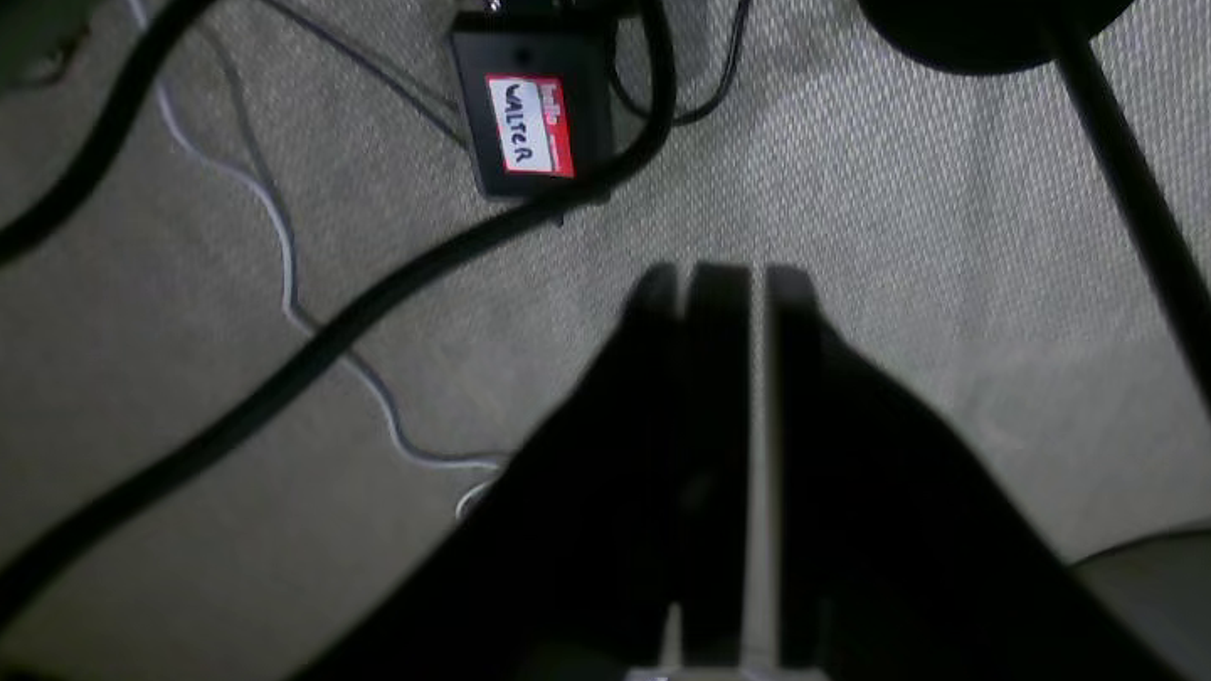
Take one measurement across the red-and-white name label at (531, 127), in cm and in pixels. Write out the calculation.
Actual size ≈ 6.4 cm
Edges: (523, 77), (539, 173)
Size in the image = √((539 − 523)² + (173 − 77)²) = 97 px
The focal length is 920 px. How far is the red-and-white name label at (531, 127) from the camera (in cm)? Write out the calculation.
Depth = focal length × actual size ÷ size in the image = 920 × 6.4 ÷ 97 = 60.7 cm
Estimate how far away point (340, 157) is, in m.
0.73
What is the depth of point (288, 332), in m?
0.87
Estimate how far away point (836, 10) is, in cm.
67.6
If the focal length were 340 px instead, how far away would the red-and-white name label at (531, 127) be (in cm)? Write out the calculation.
Depth = focal length × actual size ÷ size in the image = 340 × 6.4 ÷ 97 = 22.4 cm
